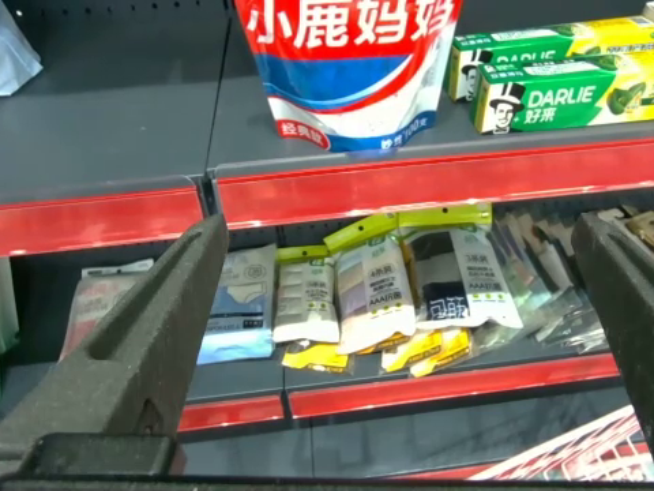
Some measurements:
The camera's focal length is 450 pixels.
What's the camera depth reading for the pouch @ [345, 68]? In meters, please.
0.28 m
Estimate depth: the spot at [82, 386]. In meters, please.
0.08 m
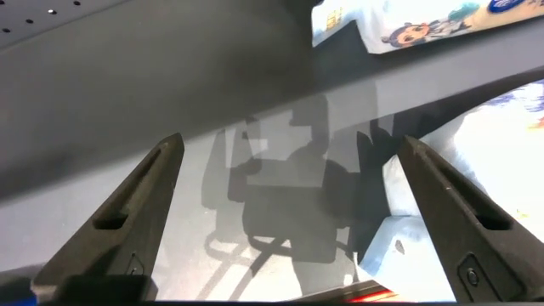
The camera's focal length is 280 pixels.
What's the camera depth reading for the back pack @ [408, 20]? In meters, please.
0.17 m
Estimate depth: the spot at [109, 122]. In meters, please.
0.25 m
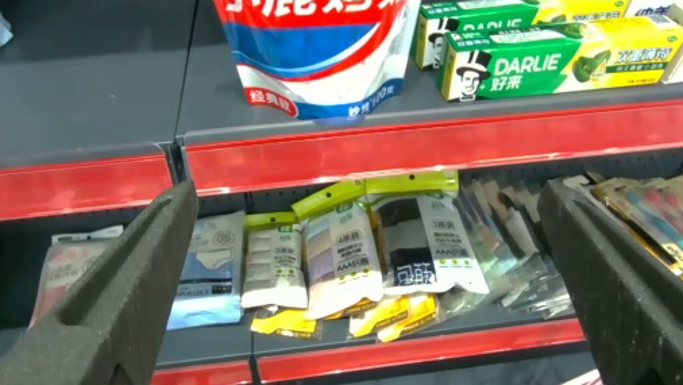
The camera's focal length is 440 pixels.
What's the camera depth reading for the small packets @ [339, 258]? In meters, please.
0.68 m
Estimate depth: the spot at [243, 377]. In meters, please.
0.66 m
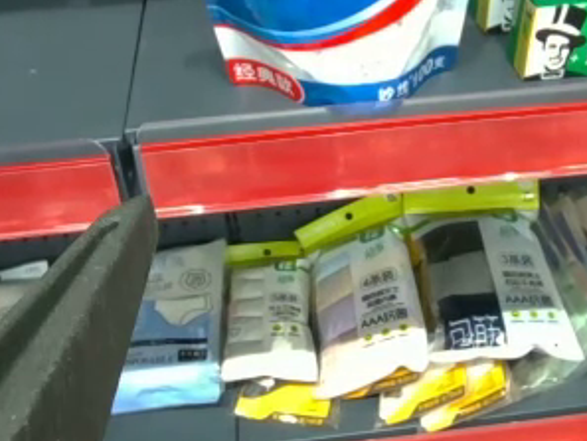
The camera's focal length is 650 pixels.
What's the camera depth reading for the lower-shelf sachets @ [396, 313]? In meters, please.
0.66 m
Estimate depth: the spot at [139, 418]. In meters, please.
0.69 m
